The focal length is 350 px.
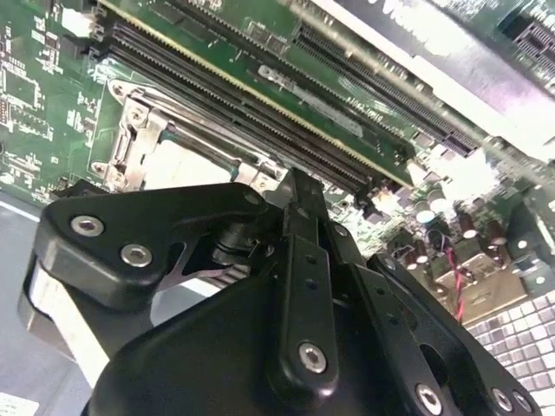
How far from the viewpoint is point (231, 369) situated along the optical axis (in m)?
0.063

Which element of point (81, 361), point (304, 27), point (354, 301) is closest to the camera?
point (81, 361)

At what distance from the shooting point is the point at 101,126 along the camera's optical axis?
17.9 cm

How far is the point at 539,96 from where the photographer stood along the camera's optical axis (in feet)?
0.230

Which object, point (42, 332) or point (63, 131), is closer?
point (42, 332)

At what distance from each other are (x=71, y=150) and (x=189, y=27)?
11.4cm

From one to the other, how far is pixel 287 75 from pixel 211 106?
4.1cm

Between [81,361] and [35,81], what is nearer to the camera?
[81,361]

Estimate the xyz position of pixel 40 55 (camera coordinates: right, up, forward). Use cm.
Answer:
(-10.9, 6.9, 15.7)

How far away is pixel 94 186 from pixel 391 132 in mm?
172

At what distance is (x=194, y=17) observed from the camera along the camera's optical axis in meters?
0.130

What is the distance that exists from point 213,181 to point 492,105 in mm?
136

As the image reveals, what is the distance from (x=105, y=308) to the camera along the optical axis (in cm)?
7.1

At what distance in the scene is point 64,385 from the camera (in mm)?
183

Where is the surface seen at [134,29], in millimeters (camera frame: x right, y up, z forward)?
(-58, 72, 140)

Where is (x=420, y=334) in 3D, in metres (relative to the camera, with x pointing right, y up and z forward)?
(0.043, -0.038, 0.101)

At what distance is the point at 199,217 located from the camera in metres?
0.095

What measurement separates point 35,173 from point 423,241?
0.237 m

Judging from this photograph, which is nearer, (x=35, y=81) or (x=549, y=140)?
(x=549, y=140)

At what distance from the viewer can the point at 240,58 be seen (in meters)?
0.128

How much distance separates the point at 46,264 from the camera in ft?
0.231

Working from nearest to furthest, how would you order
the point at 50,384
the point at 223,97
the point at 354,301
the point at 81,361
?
the point at 81,361, the point at 354,301, the point at 223,97, the point at 50,384

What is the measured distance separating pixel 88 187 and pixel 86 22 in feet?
0.347
